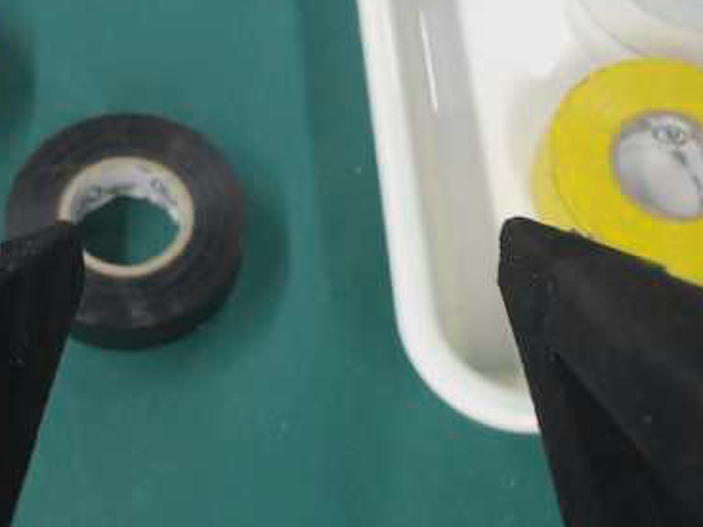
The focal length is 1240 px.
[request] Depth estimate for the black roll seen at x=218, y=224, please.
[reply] 0.34 m
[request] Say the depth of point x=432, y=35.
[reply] 0.39 m
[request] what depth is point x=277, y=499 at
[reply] 0.33 m
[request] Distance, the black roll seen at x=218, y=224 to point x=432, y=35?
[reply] 0.10 m
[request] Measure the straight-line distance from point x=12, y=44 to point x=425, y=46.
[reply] 0.13 m
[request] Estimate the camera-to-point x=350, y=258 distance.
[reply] 0.36 m
